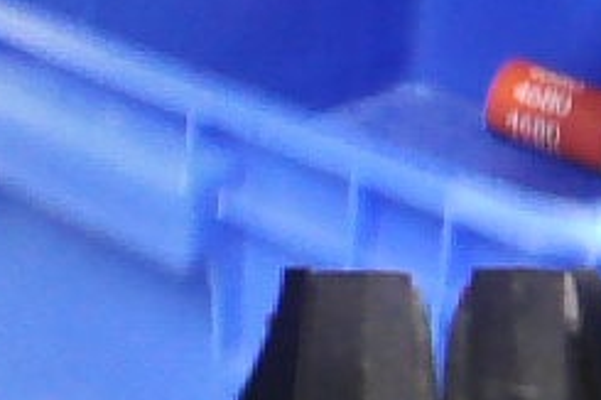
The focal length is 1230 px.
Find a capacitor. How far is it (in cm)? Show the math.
Position in the image: (558, 114)
Endpoints: (564, 161), (591, 84)
Size in pixels = √((591 - 564)² + (161 - 84)²) = 82 px
Physical size ≈ 4.7 cm
Distance from the camera = focal length × physical size / size in pixels = 1230 × 4.7 / 82 = 70.5 cm
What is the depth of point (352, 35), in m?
0.70
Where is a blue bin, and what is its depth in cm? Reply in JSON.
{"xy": [69, 339], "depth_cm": 36.2}
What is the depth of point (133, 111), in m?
0.32
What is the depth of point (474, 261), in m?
0.27
